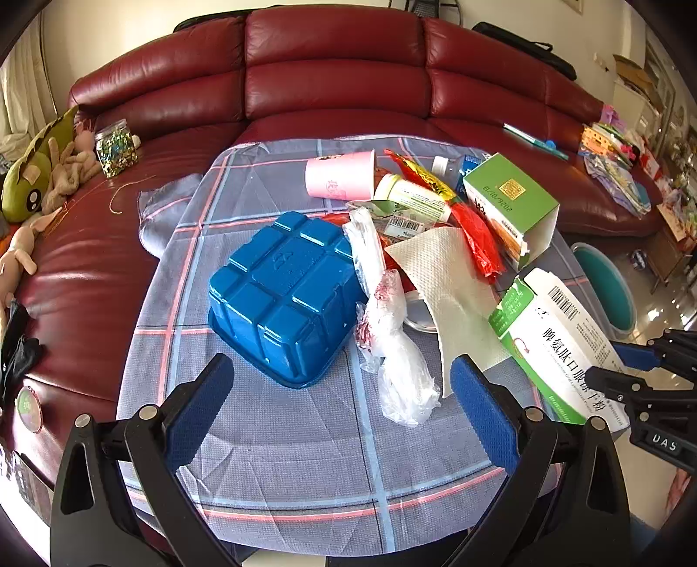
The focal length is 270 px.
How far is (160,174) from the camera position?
467 millimetres

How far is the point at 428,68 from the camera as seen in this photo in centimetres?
79.7

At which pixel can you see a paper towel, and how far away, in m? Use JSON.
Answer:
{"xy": [449, 279], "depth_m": 0.190}

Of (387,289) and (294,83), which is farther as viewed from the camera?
(294,83)

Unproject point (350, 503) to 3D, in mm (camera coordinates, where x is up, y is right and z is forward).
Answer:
(-154, 7, 142)

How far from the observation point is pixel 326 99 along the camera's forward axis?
79.2cm

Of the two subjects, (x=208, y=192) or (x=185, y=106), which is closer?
(x=208, y=192)

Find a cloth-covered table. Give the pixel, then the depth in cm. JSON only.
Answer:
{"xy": [279, 462], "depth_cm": 16.0}

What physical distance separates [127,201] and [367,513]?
617 millimetres

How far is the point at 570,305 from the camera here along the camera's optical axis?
147mm

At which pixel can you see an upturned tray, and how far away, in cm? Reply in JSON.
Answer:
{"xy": [283, 292], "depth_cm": 18.8}

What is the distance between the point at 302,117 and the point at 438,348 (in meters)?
0.822

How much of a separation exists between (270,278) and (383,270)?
83 millimetres

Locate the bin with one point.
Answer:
(608, 288)

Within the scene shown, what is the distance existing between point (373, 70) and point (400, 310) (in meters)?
1.011

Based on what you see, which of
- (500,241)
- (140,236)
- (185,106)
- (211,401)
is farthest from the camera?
(185,106)

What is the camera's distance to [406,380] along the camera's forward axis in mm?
163

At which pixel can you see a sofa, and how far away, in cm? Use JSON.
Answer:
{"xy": [336, 74], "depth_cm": 75.8}

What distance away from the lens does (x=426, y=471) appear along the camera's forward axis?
0.156 metres

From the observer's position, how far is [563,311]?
0.147 meters

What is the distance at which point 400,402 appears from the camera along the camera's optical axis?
162 mm

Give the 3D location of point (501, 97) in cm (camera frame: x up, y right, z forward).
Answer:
(83.7, 72.2, 82.2)
